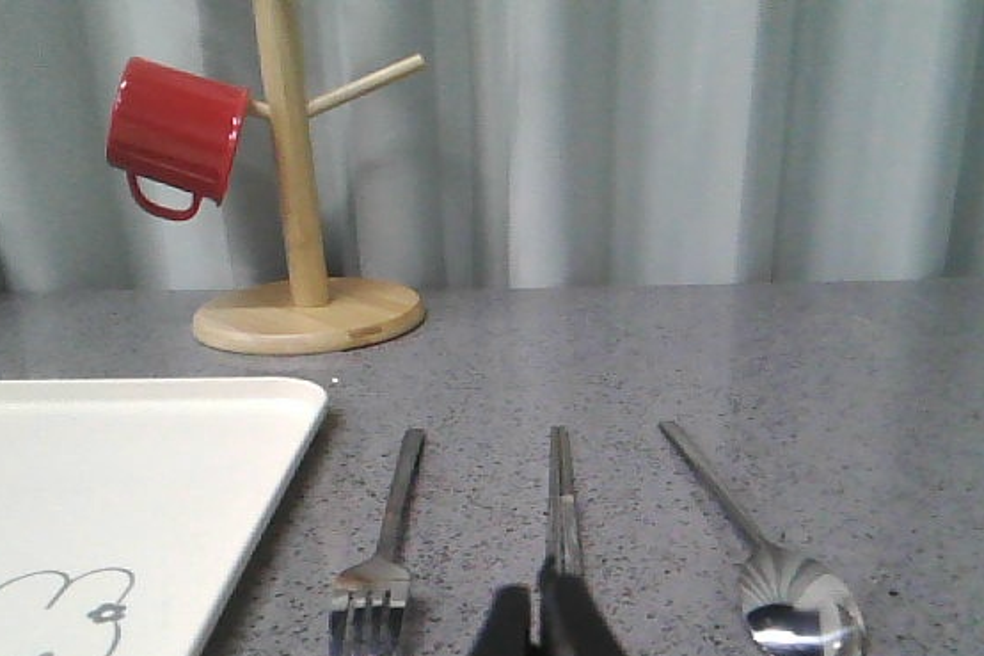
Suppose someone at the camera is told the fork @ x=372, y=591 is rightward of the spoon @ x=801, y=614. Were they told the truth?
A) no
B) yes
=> A
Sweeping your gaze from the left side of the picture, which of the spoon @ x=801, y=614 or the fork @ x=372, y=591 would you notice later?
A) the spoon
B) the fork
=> A
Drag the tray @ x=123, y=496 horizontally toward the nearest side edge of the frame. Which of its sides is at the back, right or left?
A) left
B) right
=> B
